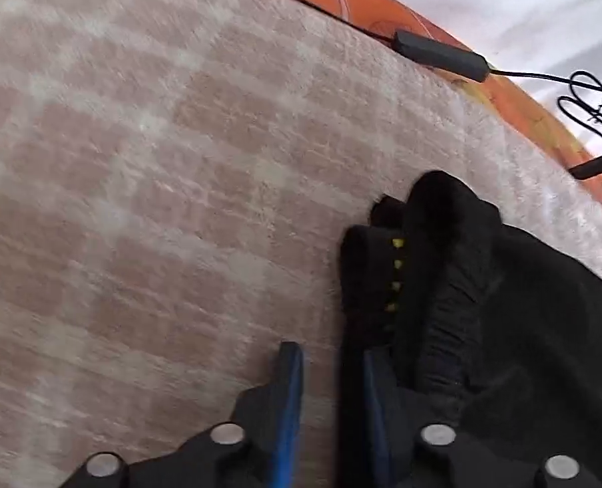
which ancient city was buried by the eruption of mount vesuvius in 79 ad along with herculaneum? pompeii
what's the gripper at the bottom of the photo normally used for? it's used for grasping and picking up objects.
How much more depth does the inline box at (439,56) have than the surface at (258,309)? 11.0 centimeters
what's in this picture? a folded black garment lies on a pale brown and cream checked cloth, with a robot gripper at the bottom edge and a black cable near the top right.
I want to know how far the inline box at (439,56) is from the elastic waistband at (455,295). 18.4 centimeters
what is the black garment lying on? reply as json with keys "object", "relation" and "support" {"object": "black garment", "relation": "on", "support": "checked cloth"}
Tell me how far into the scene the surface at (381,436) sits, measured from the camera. 8.1 centimeters
